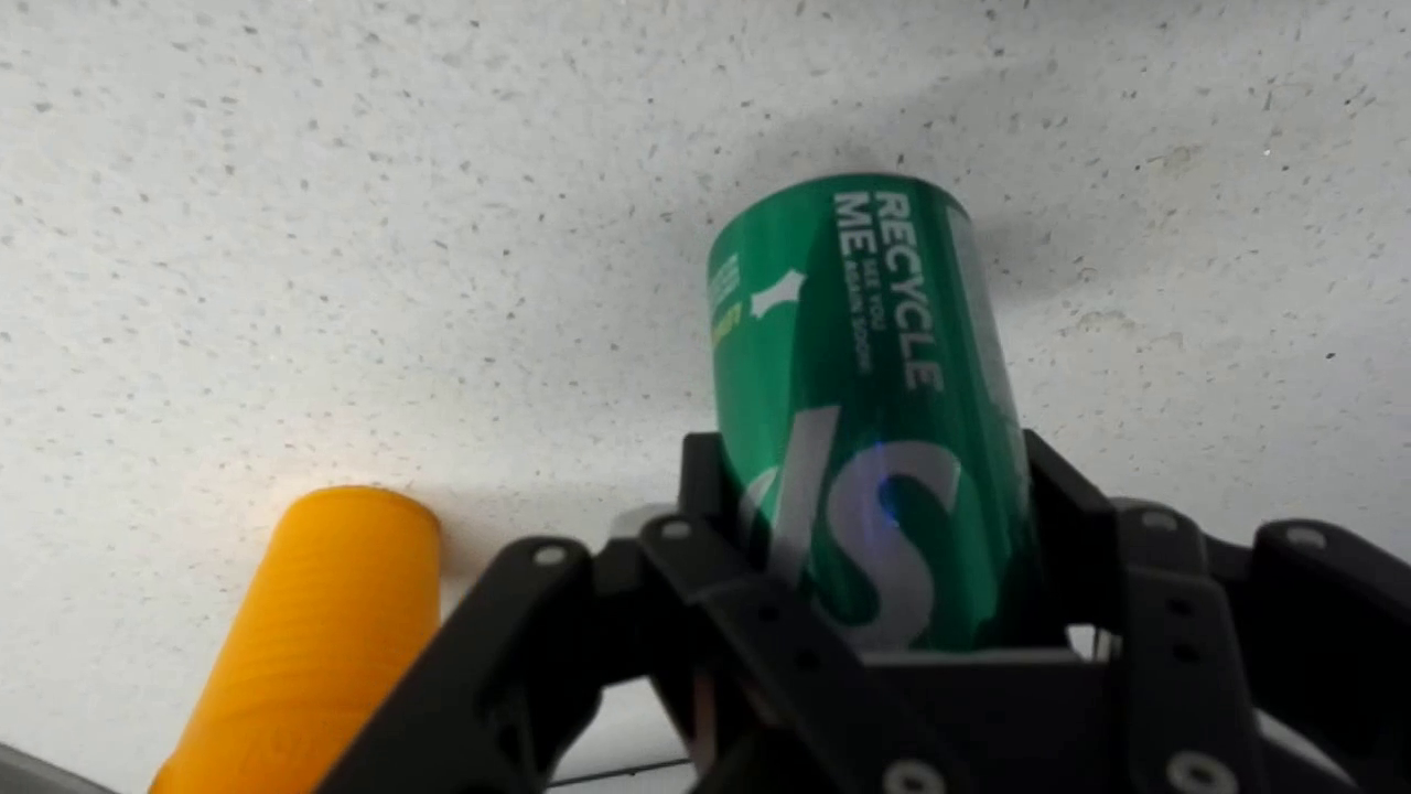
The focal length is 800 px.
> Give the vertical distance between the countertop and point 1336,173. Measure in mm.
0mm
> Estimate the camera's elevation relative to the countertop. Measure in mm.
186mm
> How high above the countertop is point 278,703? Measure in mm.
83mm
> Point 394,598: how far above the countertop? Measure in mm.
43mm
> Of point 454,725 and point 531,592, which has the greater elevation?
Point 454,725
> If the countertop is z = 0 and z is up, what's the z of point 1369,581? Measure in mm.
142mm
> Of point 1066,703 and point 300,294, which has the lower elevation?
Point 300,294
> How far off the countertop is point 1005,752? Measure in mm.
160mm
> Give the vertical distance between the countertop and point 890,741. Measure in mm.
161mm
